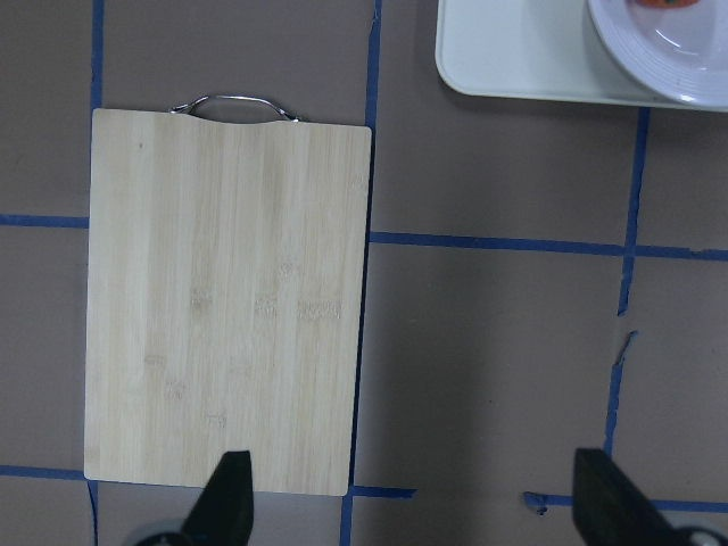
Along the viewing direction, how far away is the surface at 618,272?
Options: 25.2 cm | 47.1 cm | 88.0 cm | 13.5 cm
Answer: 47.1 cm
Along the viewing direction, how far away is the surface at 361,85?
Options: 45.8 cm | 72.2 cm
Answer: 45.8 cm
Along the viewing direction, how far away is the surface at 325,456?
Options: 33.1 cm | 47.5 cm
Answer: 47.5 cm
